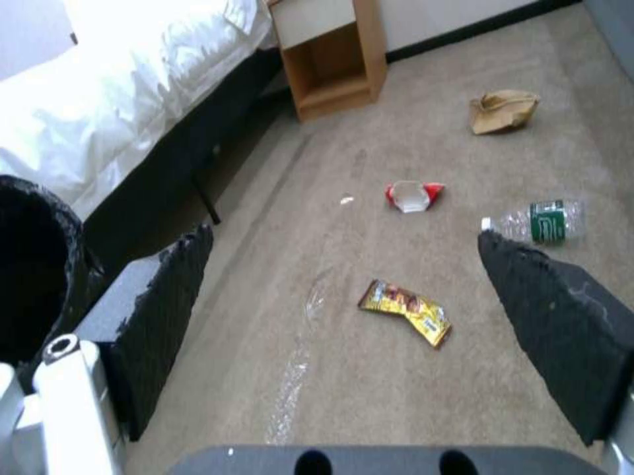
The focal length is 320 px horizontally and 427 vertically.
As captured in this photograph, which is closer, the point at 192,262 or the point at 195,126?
the point at 192,262

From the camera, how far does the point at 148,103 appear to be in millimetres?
917

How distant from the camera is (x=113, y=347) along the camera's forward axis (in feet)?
0.23

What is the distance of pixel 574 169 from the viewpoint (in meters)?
0.76

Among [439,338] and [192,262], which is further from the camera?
[439,338]

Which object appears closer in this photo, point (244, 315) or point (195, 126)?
point (244, 315)

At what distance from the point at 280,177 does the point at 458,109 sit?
0.70 m

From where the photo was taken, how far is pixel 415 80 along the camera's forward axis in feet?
4.80

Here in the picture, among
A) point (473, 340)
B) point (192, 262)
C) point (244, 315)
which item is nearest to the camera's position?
point (192, 262)

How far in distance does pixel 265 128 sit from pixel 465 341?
148.1 cm

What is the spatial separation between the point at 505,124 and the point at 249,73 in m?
1.05

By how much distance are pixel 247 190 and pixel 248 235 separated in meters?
0.29

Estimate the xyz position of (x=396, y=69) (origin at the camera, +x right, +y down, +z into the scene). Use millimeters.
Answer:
(412, -661, 1654)

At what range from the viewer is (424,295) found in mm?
692

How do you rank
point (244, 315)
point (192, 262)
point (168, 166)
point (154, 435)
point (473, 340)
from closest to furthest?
point (192, 262)
point (473, 340)
point (154, 435)
point (244, 315)
point (168, 166)

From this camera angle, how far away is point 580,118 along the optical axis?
0.87 m

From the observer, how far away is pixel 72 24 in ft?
6.84

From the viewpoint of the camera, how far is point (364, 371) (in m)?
0.63

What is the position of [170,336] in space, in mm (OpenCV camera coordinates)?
(-41, 21, 90)

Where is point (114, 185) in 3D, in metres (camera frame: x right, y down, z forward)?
(-0.521, -0.103, 0.818)

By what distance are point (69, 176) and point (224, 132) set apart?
0.64 meters

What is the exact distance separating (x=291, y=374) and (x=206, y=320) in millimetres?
343

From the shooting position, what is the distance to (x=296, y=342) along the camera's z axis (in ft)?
2.41
